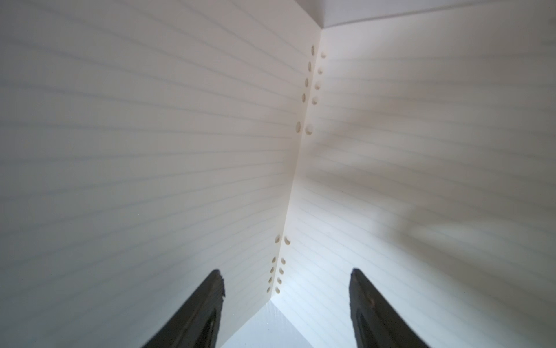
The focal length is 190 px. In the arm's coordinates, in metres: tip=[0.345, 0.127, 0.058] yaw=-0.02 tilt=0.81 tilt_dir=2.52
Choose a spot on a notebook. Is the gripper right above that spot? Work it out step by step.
Notebook: pixel (240, 140)
Spot straight below the gripper: (329, 249)
Gap right in the picture ≈ -0.020 m
Gap up in the picture ≈ 0.066 m
Picture right, in the arm's axes = (cos(yaw), sin(yaw)) = (cos(-0.02), sin(-0.02)) = (1.000, -0.020)
Picture up, in the arm's axes = (-sin(yaw), cos(yaw)) = (0.020, 1.000)
Move = gap right · picture right + gap up · picture up = -0.020 · (1.000, -0.020) + 0.066 · (0.020, 1.000) = (-0.019, 0.066) m
Target = tip + move = (0.345, 0.127) + (-0.019, 0.066) = (0.326, 0.193) m
Length of the move = √((-0.019)² + 0.066²) = 0.069 m
Lined up (within 0.02 m)? 0.069 ≥ 0.02, so no
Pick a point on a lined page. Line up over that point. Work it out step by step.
Lined page: pixel (423, 193)
Spot straight below the gripper: (329, 249)
Gap right in the picture ≈ 0.051 m
Gap up in the picture ≈ 0.041 m
Picture right, in the arm's axes = (cos(yaw), sin(yaw)) = (cos(-0.02), sin(-0.02)) = (1.000, -0.020)
Picture up, in the arm's axes = (-sin(yaw), cos(yaw)) = (0.020, 1.000)
Move = gap right · picture right + gap up · picture up = 0.051 · (1.000, -0.020) + 0.041 · (0.020, 1.000) = (0.052, 0.040) m
Target = tip + move = (0.345, 0.127) + (0.052, 0.040) = (0.397, 0.167) m
Length of the move = √(0.052² + 0.040²) = 0.066 m
Lined up already (within 0.02 m)? 0.066 ≥ 0.02, so no
